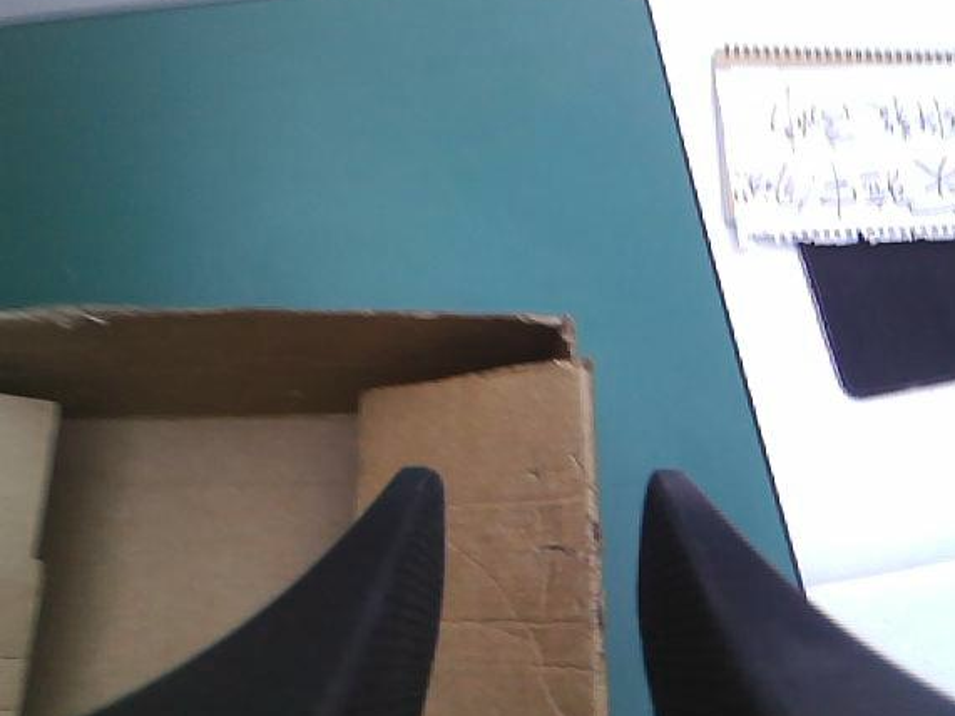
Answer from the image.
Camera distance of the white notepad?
18.4 inches.

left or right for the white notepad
Right.

